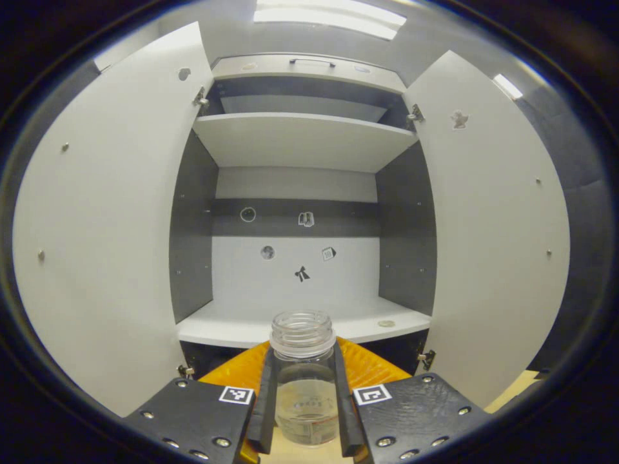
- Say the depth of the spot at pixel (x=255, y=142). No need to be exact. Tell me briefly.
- Looks like 0.44 m.
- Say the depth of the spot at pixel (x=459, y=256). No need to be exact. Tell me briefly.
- Looks like 0.29 m.
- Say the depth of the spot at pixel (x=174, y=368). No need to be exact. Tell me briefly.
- Looks like 0.21 m.
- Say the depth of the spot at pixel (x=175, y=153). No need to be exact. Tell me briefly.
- Looks like 0.27 m.
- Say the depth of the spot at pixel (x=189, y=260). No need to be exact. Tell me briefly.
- Looks like 0.38 m.
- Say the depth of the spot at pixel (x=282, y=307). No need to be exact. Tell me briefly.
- Looks like 0.56 m.
